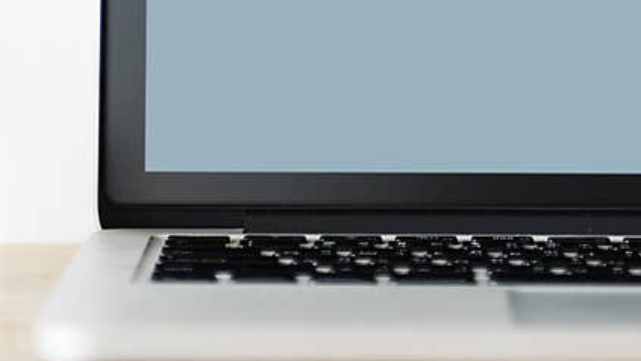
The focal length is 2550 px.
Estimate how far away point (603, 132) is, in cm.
66.3
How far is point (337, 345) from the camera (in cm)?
54.7
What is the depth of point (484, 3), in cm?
66.2
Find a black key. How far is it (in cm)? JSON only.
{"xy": [432, 276], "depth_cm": 59.2}
